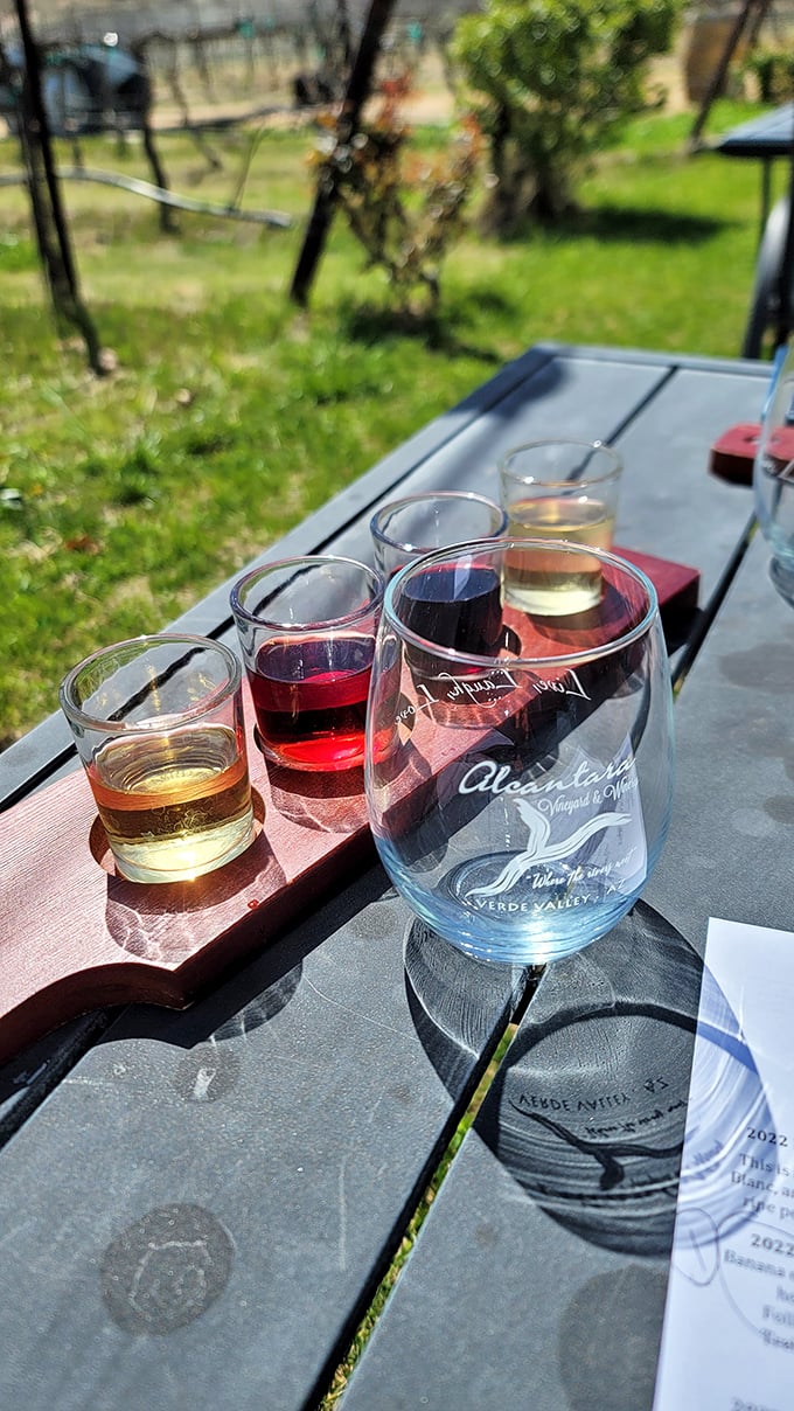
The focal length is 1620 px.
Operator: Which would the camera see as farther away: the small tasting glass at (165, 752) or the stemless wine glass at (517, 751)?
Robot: The small tasting glass.
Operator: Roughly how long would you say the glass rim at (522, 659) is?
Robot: 7.6 cm.
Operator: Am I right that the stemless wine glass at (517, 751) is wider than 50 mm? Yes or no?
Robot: Yes.
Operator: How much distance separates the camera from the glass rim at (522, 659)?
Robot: 42.3 cm.
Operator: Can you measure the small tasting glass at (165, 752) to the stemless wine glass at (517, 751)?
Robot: 13.7 cm.
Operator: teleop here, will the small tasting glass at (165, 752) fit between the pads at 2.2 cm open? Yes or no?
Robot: No.
